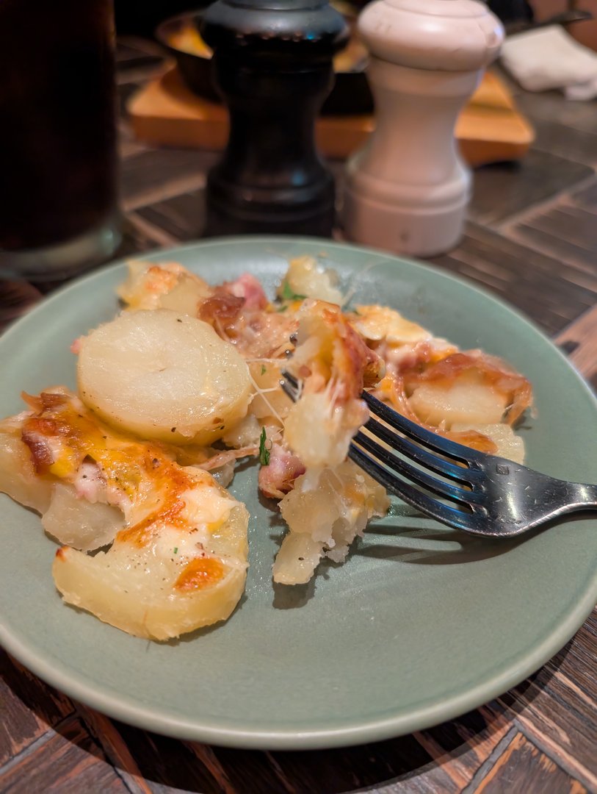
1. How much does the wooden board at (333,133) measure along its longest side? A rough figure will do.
24 centimeters.
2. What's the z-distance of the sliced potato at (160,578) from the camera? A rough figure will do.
24 centimeters.
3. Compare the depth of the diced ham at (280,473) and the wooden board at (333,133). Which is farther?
The wooden board.
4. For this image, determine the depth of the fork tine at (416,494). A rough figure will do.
26 centimeters.
